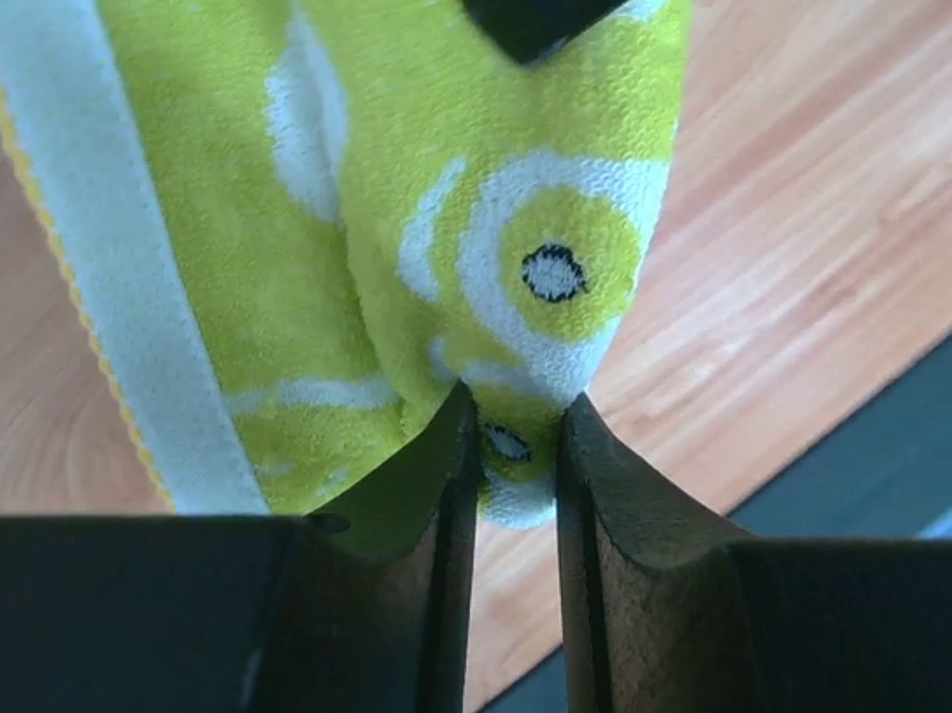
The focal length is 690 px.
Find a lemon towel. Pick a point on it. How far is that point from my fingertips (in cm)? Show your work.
Where the fingertips would meet: at (518, 400), depth ~ 14.9 cm
Lemon towel: at (319, 212), depth ~ 11.9 cm
Forward = object depth - fingertip depth = 11.9 - 14.9 = -3.0 cm
Right of the fingertips ~ -3.4 cm
Down from the fingertips ~ -3.7 cm
Distance = sqrt(forward**2 + right**2 + down**2) = sqrt((-3.0)**2 + (-3.4)**2 + (-3.7)**2) = 5.9 cm
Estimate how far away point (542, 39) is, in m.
0.087
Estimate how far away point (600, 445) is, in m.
0.107
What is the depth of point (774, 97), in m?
0.162
